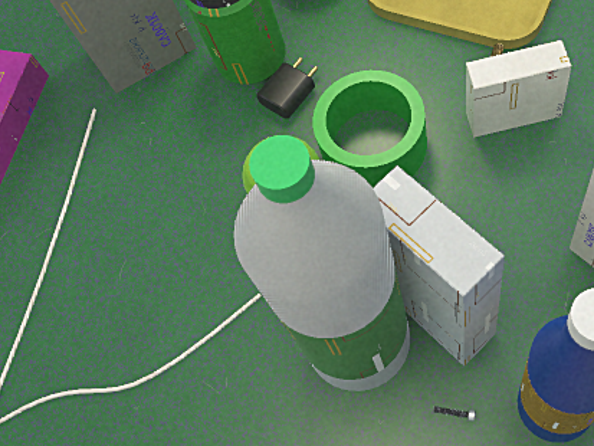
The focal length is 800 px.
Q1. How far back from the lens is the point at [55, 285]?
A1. 74.8cm

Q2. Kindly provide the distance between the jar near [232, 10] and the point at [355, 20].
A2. 15.9cm

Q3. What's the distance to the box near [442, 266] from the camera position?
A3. 49.8cm

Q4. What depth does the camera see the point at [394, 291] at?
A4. 53.0cm

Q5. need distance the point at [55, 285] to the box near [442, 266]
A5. 39.9cm

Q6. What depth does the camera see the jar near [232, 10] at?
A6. 70.0cm

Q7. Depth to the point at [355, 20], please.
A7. 80.8cm

